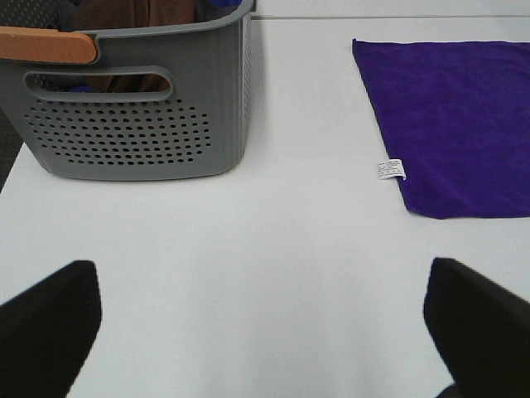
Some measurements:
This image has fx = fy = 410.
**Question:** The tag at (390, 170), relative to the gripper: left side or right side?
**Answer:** Looks like right.

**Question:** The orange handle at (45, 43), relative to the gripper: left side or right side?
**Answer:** Looks like left.

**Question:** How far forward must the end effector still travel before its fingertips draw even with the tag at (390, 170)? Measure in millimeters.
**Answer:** About 338mm, forward only.

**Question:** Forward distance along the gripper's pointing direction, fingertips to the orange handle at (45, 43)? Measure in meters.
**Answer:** 0.214m along the approach axis.

